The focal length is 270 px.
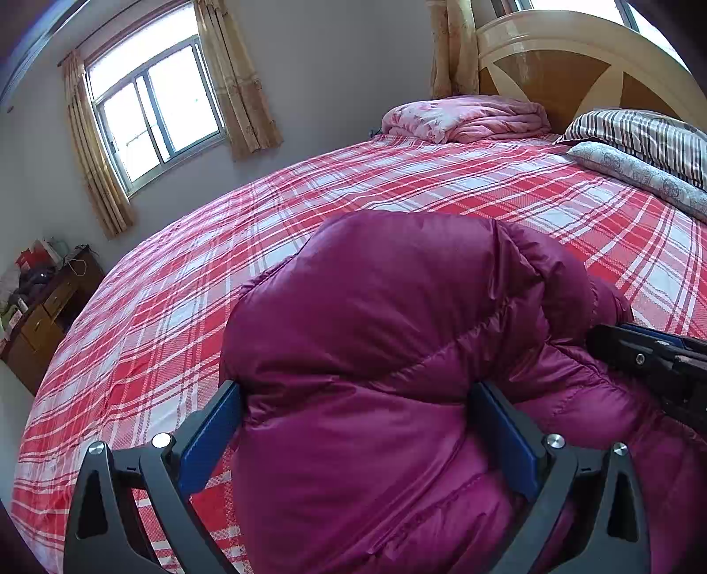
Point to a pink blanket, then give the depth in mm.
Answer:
[464,118], 621 mm

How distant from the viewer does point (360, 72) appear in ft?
4.796

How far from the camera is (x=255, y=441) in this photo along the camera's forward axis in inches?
3.46

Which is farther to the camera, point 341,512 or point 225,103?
point 225,103

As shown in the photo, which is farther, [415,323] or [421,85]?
[421,85]

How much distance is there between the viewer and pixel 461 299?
0.101 meters

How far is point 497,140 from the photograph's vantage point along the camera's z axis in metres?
0.601

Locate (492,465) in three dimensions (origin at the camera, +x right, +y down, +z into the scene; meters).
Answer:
(0.051, 0.061, 0.079)

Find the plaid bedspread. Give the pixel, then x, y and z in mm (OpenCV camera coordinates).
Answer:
(398, 185), at (75, -206, 442)

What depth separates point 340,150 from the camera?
999 mm

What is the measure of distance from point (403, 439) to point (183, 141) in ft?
7.385

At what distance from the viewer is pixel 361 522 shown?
6.7 centimetres

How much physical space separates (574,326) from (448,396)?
7.3cm

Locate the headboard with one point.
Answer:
(575, 75)

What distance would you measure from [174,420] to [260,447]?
0.513ft

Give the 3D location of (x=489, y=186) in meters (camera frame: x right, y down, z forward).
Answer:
(0.207, -0.180, 0.357)

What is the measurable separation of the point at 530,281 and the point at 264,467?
13.0 cm

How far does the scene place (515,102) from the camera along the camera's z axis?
2.147ft

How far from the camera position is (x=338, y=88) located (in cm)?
150.2

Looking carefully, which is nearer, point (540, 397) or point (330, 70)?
point (540, 397)
